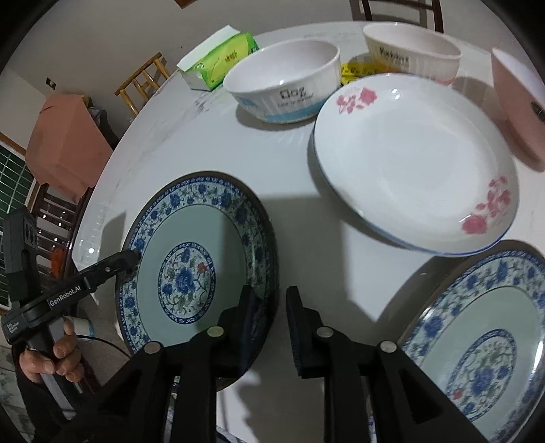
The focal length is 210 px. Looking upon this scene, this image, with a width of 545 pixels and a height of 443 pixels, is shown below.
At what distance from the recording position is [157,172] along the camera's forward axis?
262 mm

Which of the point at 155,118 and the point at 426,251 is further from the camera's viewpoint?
the point at 155,118

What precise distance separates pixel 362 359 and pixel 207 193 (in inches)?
6.63

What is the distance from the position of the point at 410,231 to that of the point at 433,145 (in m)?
0.088

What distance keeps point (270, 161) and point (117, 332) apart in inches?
11.13

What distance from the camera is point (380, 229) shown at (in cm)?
9.9

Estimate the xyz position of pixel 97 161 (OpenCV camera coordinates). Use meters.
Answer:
(-1.674, -0.721, 1.429)

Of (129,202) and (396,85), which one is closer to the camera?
(396,85)

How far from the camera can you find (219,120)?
24.2 centimetres

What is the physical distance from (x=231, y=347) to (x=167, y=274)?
13.3 centimetres

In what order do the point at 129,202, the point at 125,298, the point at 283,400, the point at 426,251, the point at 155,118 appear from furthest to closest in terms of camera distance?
1. the point at 155,118
2. the point at 129,202
3. the point at 125,298
4. the point at 283,400
5. the point at 426,251

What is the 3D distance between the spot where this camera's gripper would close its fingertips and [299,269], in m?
0.027

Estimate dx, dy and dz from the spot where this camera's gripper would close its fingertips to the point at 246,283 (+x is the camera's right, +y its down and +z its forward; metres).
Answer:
(-0.017, -0.003, 0.014)

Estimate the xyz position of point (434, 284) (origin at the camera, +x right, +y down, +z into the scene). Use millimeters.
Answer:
(106, 31, 100)

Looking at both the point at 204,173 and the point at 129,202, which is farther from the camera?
the point at 129,202

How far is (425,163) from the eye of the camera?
122 mm

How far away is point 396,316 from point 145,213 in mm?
250

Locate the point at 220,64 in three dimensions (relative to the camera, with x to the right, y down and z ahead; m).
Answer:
(-0.082, -0.289, 0.260)

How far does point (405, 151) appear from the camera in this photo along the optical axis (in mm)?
133

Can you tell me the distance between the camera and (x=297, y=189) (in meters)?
0.161

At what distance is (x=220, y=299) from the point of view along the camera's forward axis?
0.491 feet

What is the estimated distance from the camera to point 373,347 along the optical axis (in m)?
0.070

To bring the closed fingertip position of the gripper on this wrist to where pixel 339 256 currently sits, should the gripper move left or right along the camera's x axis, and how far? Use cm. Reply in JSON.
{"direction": "right", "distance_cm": 4.6}

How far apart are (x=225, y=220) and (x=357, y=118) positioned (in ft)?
0.472

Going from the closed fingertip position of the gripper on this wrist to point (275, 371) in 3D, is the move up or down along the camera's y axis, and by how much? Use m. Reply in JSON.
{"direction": "down", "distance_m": 0.056}

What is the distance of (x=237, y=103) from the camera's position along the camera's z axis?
0.243 metres

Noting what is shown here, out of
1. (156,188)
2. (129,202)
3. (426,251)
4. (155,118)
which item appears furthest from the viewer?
(155,118)
